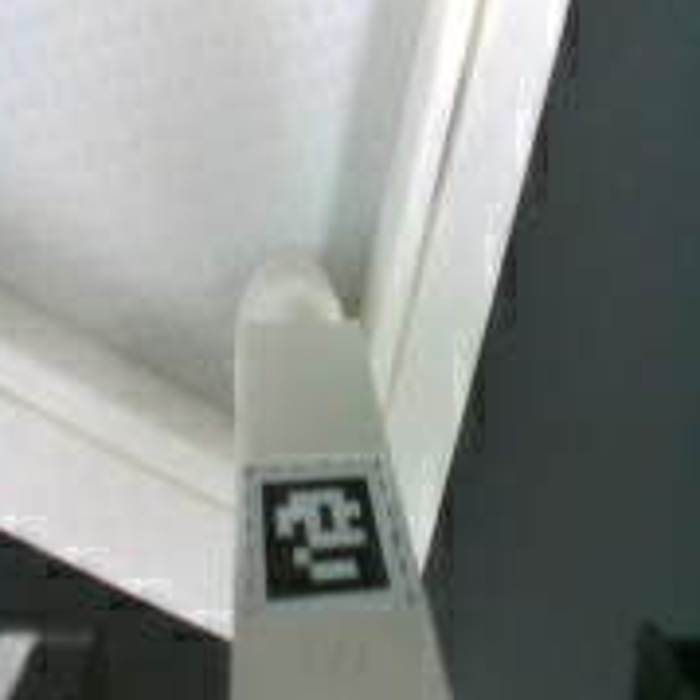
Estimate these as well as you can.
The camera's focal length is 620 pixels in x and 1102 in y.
### Using depth, how far is the point at (17, 408) from the point at (674, 404)? Roughly is fine.
8 inches

### What's the distance from my viewpoint to the point at (674, 404)? Roughly is fine.
9 inches

### Check: the point at (436, 174) nearer than 4 inches to camera? Write 1 for yes and 0 for no.
0

### Is it the case that the point at (17, 408) lies farther from the camera than the point at (158, 326)? Write 1 for yes and 0 for no.
0

### Distance from the point at (389, 604) to the point at (158, 326)? Roughly is fine.
4 inches

### Determine the distance from the point at (170, 9) to the point at (436, 174). Roughly is fine.
3 inches

